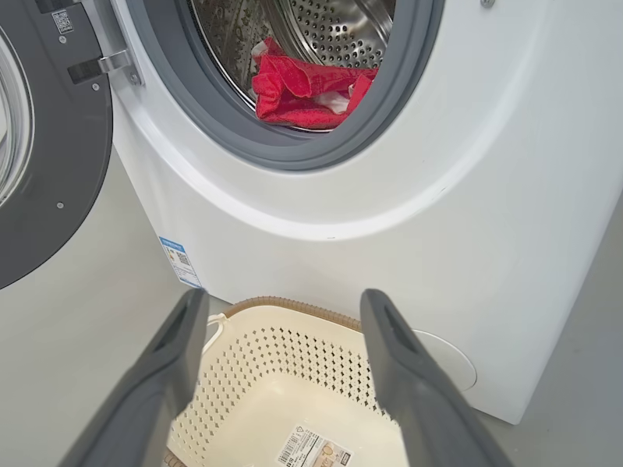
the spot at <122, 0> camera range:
379 millimetres.
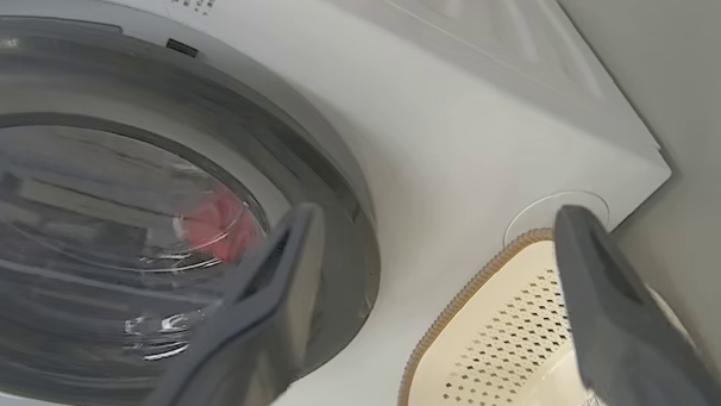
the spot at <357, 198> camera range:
428 millimetres.
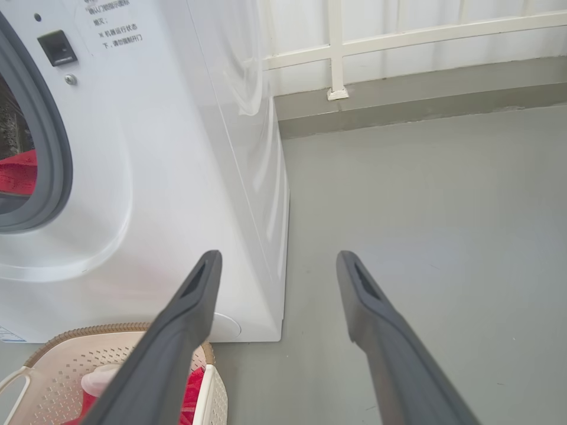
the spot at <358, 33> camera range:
830 millimetres.
